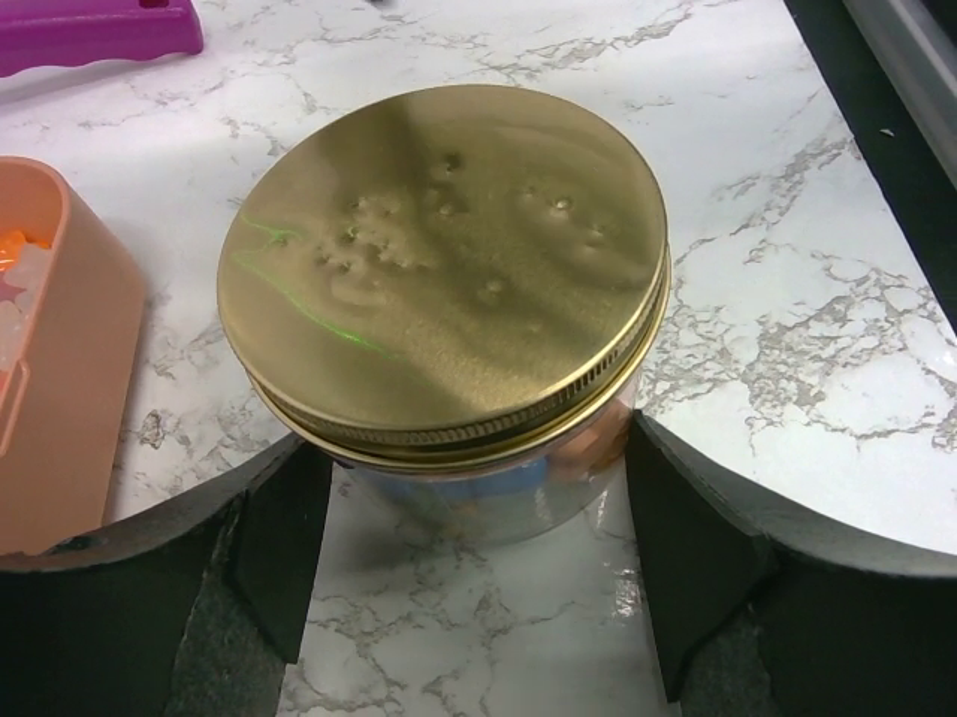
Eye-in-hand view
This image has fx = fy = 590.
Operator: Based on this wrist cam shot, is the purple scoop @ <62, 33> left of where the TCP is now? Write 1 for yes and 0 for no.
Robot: 1
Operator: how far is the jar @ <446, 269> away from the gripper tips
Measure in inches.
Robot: 2.4
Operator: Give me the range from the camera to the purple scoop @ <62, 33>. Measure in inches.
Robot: 10.0
